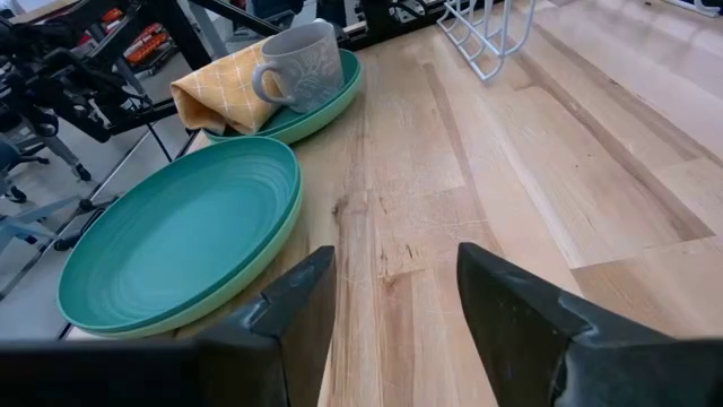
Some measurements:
What's the planar correction from the current tool axis to the small grey mug seen at (x=299, y=52)? In inches, please. Answer: Move 3.2 in left and 2.7 in up to align with the small grey mug seen at (x=299, y=52).
Ignoring left-right and up-down, how far ahead of the fingers along the gripper's pointing direction is the small grey mug seen at (x=299, y=52)? In inches, please. Answer: 14.8 in.
Along the approach direction, how far must the gripper still advance to reach the teal plate seen at (x=182, y=233)? In inches, please. Answer: 11.2 in or so.
